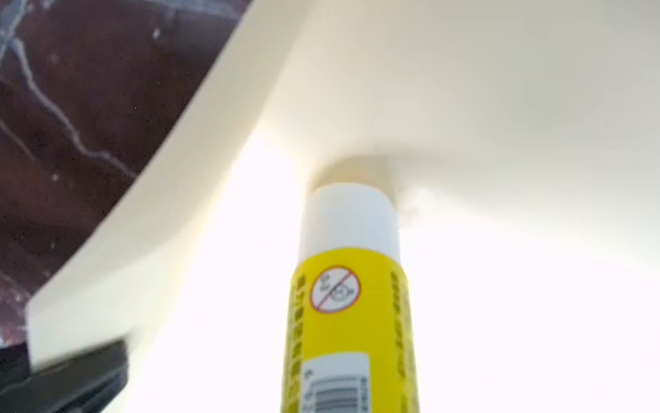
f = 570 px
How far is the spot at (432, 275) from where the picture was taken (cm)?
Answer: The camera is 14.5 cm from the spot at (432, 275).
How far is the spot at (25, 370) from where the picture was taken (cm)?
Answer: The camera is 11.5 cm from the spot at (25, 370).
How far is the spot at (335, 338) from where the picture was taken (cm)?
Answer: The camera is 10.0 cm from the spot at (335, 338).
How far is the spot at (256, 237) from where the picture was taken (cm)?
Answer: The camera is 14.5 cm from the spot at (256, 237).
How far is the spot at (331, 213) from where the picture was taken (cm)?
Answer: The camera is 12.4 cm from the spot at (331, 213).
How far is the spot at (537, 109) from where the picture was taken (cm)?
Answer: The camera is 12.3 cm from the spot at (537, 109).
